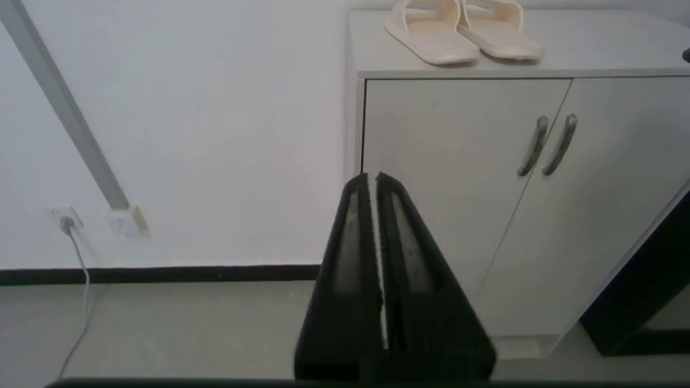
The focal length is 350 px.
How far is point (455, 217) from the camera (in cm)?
45.9
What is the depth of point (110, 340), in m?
0.776
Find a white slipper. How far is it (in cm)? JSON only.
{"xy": [425, 30], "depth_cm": 38.5}
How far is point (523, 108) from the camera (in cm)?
36.5
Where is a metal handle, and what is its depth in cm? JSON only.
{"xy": [542, 123], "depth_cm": 37.2}
